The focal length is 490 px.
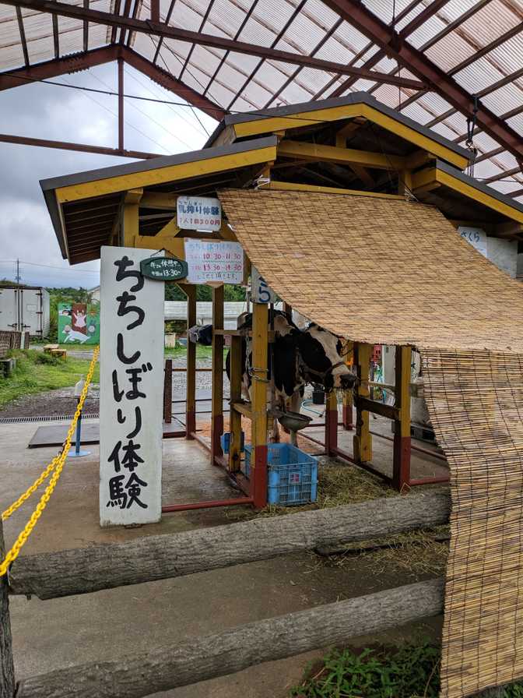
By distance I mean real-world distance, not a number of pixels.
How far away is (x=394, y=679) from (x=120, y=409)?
10.8ft

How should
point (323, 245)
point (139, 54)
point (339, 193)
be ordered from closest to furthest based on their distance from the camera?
1. point (323, 245)
2. point (339, 193)
3. point (139, 54)

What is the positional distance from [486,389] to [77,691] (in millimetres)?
2495

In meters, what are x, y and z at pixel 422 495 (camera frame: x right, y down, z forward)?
(0.95, 0.86, 2.87)

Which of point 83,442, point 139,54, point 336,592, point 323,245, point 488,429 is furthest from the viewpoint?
point 139,54

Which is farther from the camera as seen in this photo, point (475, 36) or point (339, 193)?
point (475, 36)

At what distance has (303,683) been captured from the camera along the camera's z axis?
301cm

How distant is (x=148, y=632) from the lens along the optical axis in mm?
3494

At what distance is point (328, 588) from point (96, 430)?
263 inches

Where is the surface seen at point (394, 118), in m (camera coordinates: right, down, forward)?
(1.56, -2.69, 5.71)

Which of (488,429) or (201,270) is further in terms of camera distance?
(201,270)

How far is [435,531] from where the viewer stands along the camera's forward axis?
17.1 feet

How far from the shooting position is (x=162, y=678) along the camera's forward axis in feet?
6.96

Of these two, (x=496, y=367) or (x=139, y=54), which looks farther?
(x=139, y=54)

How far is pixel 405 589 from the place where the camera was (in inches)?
105

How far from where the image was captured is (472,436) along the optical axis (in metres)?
2.63

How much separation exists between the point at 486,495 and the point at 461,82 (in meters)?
11.2

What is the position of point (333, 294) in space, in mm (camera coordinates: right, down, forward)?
(590, -449, 3996)

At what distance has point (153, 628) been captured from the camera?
3.54 m

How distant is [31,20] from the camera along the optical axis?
1100 cm

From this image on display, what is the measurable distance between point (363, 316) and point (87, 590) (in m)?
2.48

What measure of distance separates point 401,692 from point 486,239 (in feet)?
18.3

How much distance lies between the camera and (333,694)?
2893 mm
